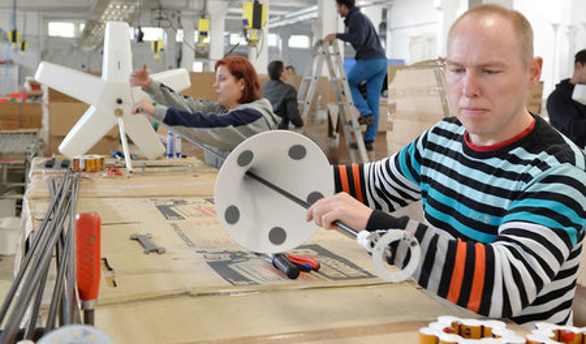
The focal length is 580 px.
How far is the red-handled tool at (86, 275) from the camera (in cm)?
70.7
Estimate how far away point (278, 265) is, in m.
1.27
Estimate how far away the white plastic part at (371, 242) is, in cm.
79.0
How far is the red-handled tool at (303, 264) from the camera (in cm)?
129.6
